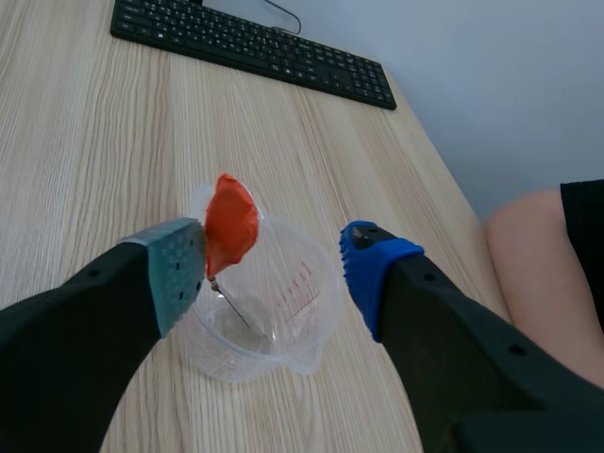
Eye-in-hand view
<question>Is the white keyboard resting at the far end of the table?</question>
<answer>The keyboard is black, not white.</answer>
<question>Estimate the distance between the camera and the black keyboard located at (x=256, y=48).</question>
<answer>51.9 centimetres</answer>
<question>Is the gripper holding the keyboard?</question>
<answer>No, it is not.</answer>
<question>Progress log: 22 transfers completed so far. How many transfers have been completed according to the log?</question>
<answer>22 transfers</answer>
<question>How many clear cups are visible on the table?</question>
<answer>There is one clear cup on the table.</answer>
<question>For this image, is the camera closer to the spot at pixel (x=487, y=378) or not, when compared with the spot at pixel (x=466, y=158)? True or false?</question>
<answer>true</answer>
